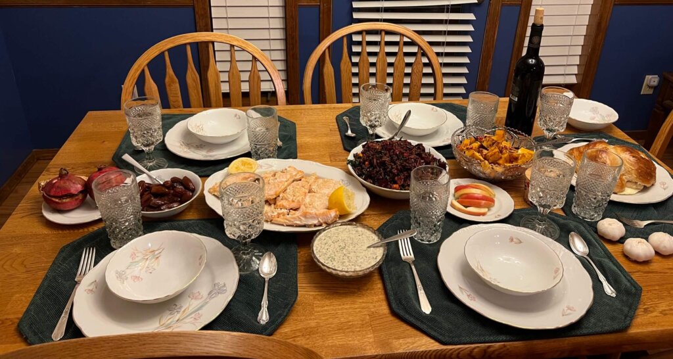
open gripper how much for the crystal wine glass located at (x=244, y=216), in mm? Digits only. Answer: 67
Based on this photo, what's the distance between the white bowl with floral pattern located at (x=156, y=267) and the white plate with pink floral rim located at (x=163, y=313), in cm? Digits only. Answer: 9.9
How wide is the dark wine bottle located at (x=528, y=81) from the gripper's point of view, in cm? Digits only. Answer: 6.7
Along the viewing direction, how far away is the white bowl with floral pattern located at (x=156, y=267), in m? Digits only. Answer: 1.190
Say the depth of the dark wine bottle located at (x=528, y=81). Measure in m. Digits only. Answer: 1.559
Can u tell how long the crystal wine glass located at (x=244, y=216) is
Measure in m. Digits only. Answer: 0.170
